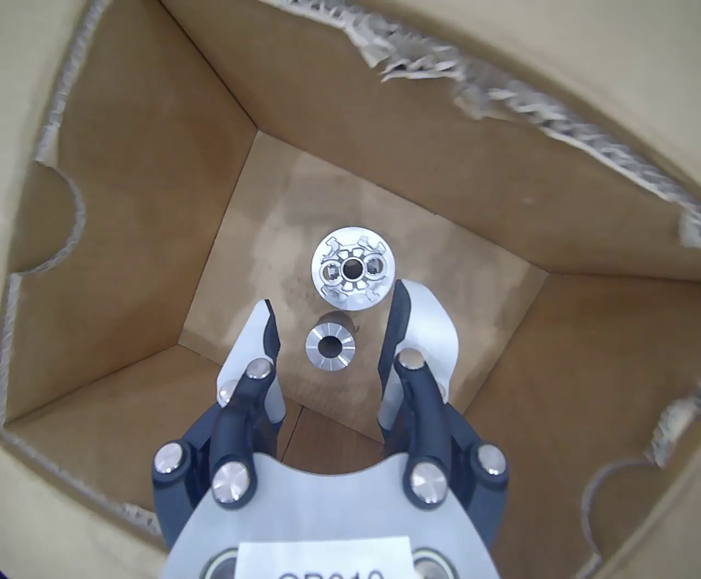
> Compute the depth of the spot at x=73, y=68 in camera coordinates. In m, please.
roughly 0.087 m
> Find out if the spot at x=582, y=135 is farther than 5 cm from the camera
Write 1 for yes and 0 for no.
1
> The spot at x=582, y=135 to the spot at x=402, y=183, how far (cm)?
roughly 12.5 cm
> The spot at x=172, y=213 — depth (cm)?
roughly 17.7 cm
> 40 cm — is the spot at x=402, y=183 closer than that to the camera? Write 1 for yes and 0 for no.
1
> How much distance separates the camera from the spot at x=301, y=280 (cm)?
roughly 24.2 cm
